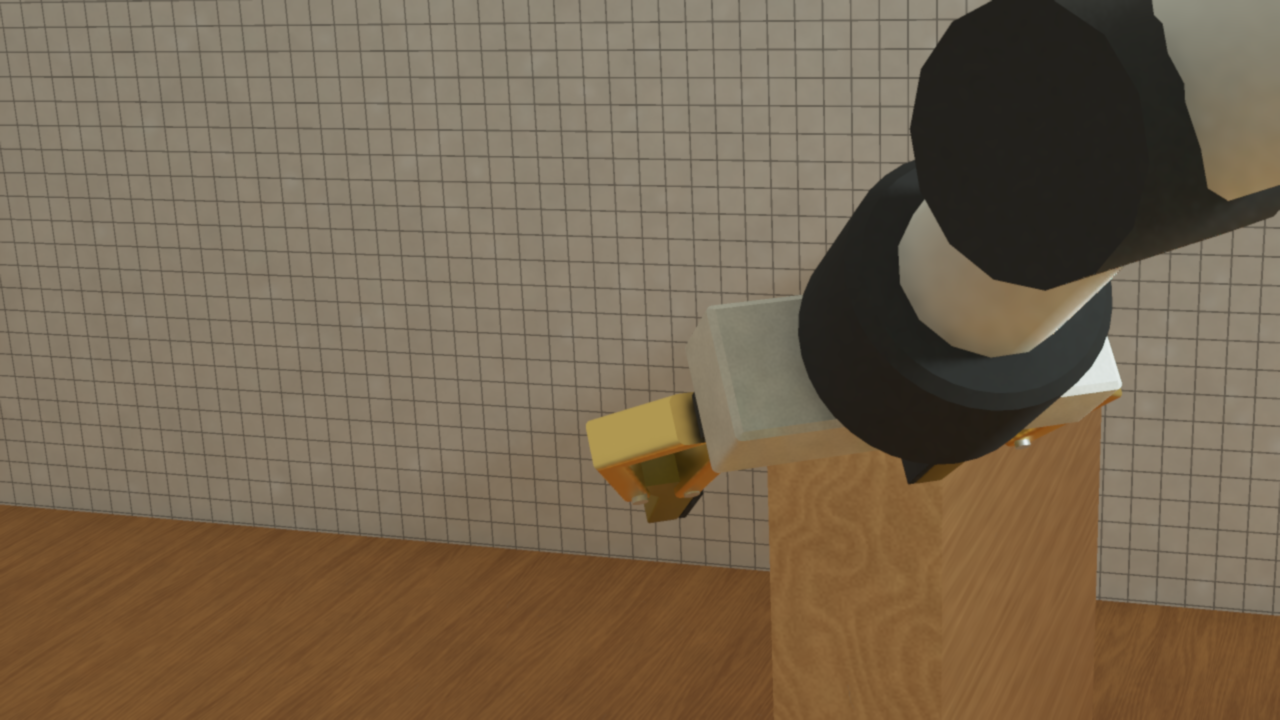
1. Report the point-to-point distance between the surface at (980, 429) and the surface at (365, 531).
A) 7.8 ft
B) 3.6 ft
A
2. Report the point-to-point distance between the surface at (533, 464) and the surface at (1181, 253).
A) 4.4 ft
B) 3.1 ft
B
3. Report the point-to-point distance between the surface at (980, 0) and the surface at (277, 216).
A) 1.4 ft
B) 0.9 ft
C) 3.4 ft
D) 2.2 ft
C
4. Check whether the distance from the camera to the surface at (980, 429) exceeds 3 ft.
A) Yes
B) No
B
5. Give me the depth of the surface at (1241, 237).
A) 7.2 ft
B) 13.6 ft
A
